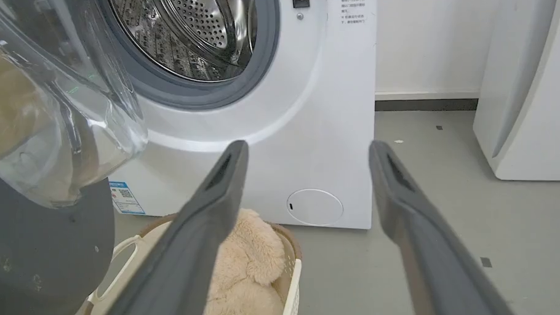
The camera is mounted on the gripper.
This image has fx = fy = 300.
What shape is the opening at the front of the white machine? The opening is round.
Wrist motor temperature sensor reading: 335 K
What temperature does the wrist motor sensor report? The wrist motor sensor reports 335 K.
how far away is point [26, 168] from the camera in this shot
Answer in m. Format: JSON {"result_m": 0.22}
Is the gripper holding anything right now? No, there is nothing between the gripper's two fingers that it appears to be holding.
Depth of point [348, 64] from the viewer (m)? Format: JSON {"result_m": 0.41}
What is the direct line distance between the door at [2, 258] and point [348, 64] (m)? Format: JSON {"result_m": 0.39}
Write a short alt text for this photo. A robot gripper faces a white front-loading washing machine with its door open and a basket of fluffy beige fabric below.
